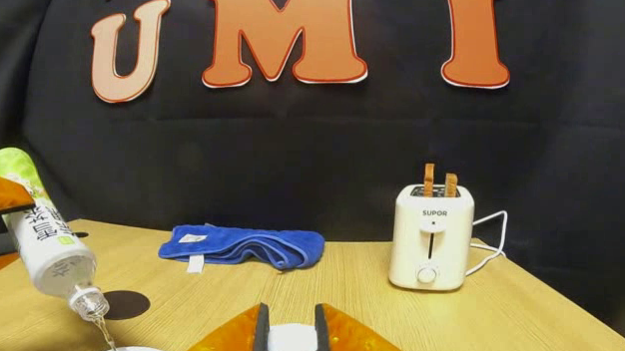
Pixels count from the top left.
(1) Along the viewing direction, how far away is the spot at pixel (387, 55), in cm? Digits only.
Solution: 57.7
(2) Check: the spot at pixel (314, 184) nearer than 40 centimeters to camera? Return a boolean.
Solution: false
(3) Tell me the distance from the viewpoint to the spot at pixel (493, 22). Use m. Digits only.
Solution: 0.497
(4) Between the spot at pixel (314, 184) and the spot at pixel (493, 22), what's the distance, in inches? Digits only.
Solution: 21.4
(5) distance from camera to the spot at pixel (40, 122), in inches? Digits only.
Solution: 30.3
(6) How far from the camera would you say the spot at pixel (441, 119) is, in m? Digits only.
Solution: 0.576
